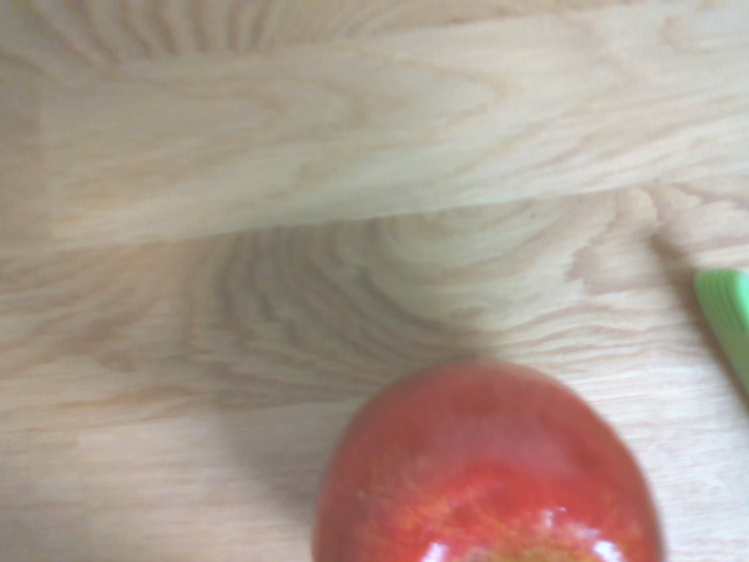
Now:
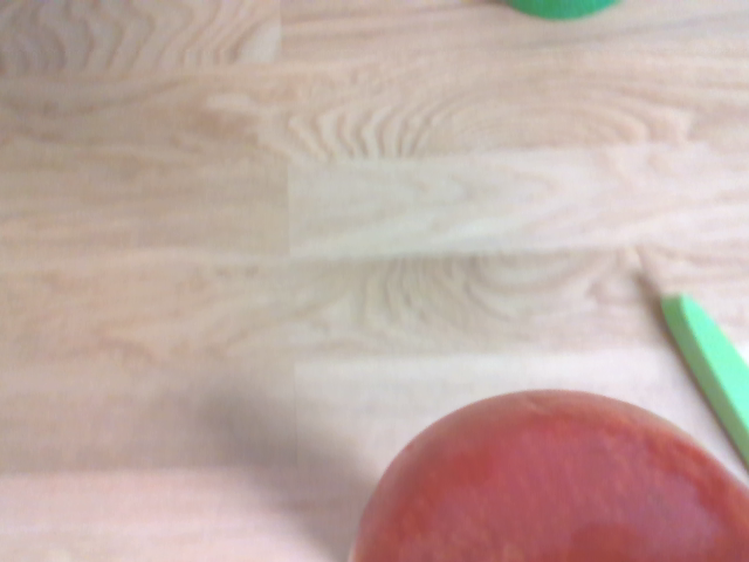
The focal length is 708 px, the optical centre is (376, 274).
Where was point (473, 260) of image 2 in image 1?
[374, 229]
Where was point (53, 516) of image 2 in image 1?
out of view
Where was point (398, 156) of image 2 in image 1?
[230, 50]
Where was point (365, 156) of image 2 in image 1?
[172, 53]
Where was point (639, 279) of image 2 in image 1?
[655, 241]
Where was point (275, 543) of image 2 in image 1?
out of view
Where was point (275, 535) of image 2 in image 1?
out of view
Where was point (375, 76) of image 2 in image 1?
out of view
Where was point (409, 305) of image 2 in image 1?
[269, 314]
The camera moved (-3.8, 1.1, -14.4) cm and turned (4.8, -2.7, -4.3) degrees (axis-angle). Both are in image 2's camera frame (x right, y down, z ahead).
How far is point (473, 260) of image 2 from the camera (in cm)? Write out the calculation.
Match in image 1: (374, 229)
Lens distortion: small
With the camera's turn undone = (374, 229) rotated by (-4.8, 2.7, 4.3) degrees = (408, 290)
Parallax in x = 408 - 473 = -65 px
Pixels from centre = 408 - 376 = 32 px
Depth = (focal length × move right - pixels from centre × move ahead) / parallax = (708 × (-3.8) - 32 × (-14.4)) / (-65) = (-2690.4 - (-460.8)) / (-65) = -2229.6 / (-65) = 34.3 cm
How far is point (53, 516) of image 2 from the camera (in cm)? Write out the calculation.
Match in image 1: out of view, so can't triangulate
Depth ≈ 34.4 cm
